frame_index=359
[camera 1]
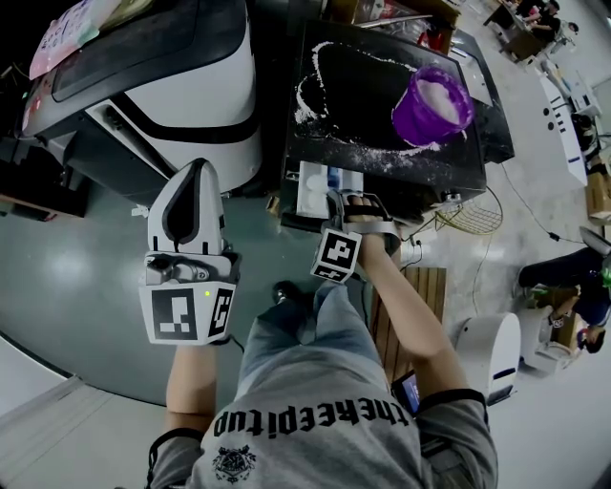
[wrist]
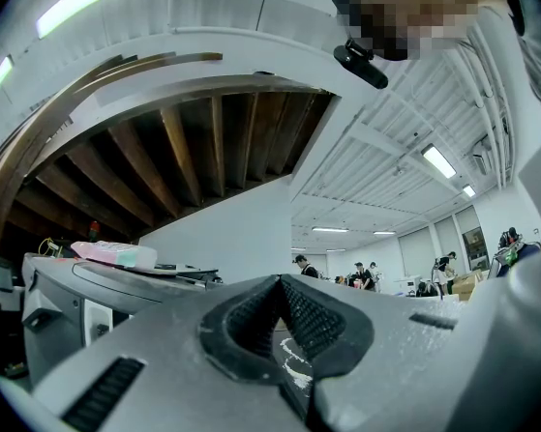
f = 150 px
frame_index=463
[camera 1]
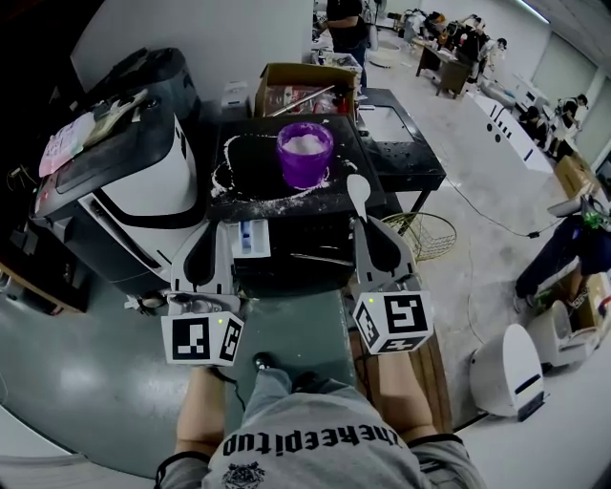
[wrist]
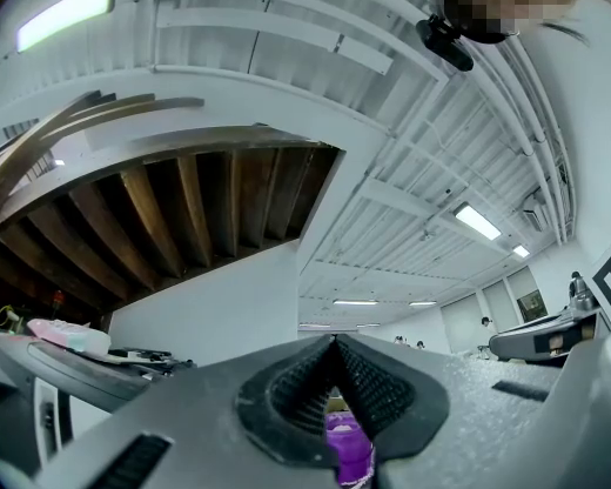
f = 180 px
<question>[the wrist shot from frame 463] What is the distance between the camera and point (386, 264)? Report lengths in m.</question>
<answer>3.04</answer>
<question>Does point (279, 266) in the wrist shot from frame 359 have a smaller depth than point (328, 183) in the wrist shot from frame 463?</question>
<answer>No</answer>
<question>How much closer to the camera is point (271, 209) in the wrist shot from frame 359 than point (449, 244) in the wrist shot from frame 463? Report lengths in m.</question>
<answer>0.54</answer>
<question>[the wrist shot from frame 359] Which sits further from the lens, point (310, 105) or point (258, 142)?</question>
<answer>point (258, 142)</answer>
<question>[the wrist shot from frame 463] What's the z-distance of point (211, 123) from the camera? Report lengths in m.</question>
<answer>0.86</answer>
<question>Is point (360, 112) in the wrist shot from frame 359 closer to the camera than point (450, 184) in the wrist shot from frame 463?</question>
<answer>Yes</answer>
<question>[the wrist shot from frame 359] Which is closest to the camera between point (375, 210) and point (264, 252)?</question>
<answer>point (264, 252)</answer>
